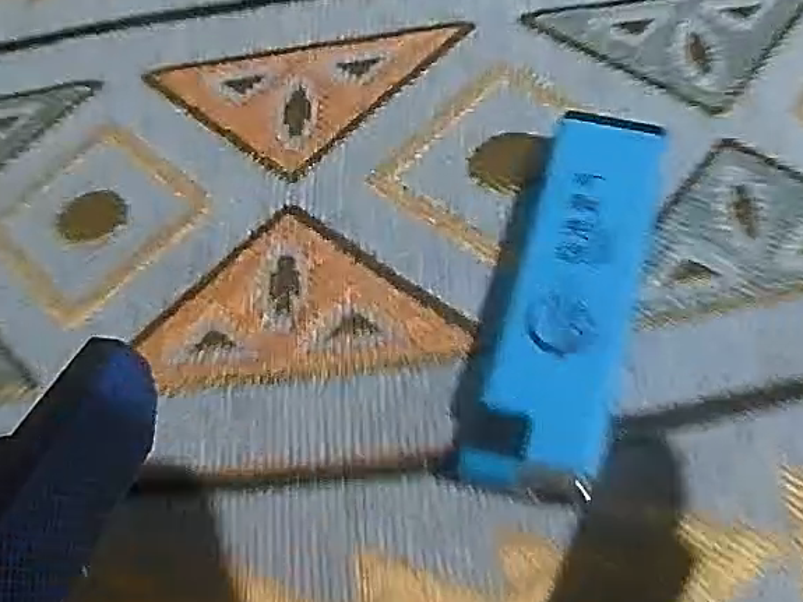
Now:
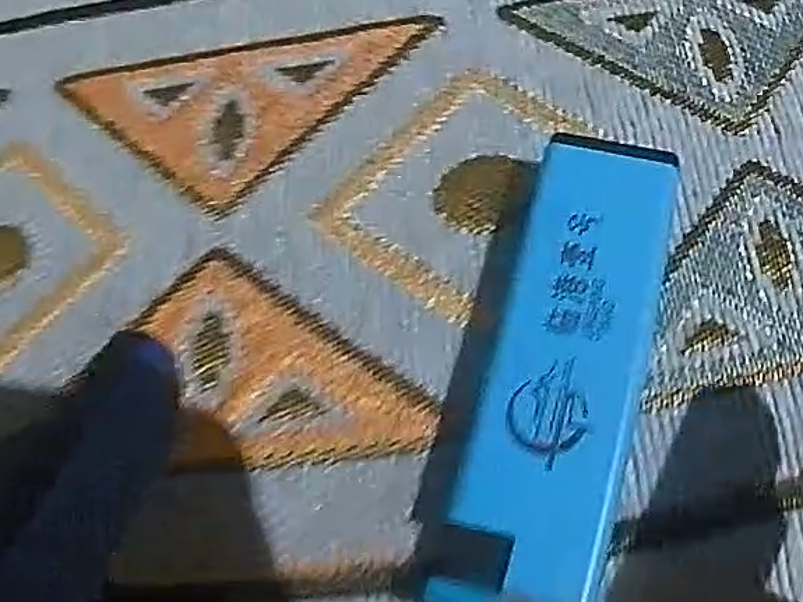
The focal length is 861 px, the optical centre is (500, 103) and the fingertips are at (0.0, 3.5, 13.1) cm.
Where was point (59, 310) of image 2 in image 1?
[152, 259]
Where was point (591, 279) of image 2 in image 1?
[594, 221]
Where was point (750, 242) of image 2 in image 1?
[726, 201]
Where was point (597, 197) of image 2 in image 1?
[598, 158]
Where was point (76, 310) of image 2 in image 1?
[166, 259]
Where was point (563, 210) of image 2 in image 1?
[571, 169]
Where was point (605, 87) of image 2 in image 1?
[608, 79]
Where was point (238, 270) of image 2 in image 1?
[306, 222]
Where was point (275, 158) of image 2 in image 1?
[337, 135]
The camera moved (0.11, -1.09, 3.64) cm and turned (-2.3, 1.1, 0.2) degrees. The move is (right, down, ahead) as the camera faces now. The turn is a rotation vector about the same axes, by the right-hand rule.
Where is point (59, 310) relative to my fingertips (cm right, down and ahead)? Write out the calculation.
Same point in image 1: (152, 259)
Lens distortion: too large to triangulate
Depth by eye ≈ 14.1 cm
Right of the camera ≈ -8.2 cm
Down from the camera ≈ 3.8 cm
Offset = (right, down, depth) − fingertips = (-8.2, 3.8, 14.1) − (0.0, 3.5, 13.1) = (-8.2, 0.3, 1.0) cm
Would the fingertips close on that exact spot? no
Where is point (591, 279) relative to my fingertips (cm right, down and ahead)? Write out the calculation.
Same point in image 1: (594, 221)
Lens distortion: small
With the camera's turn undone = (594, 221) rotated by (2.3, -1.1, -0.2) degrees = (577, 185)
Shift in y = 185 − 279 = -94 px
Pixels from centre = 185 − 103 = 82 px
Depth = (focal length × move down − pixels from centre × move ahead) ÷ shift = (861 × (-1.09) − 82 × 3.64) ÷ (-94) = (-938.49 − 298.48) ÷ (-94) = -1236.97 ÷ (-94) = 13.2 cm
Right of the camera = (x − centre x) × depth ÷ focal length = (591 − 500) × 13.2 ÷ 861 = 1.4 cm
Down from the camera = (y − centre y) × depth ÷ focal length = (279 − 103) × 13.2 ÷ 861 = 2.7 cm
Offset = (right, down, depth) − fingertips = (1.4, 2.7, 13.2) − (0.0, 3.5, 13.1) = (1.4, -0.8, 0.1) cm
Would the fingertips close on that exact spot? yes
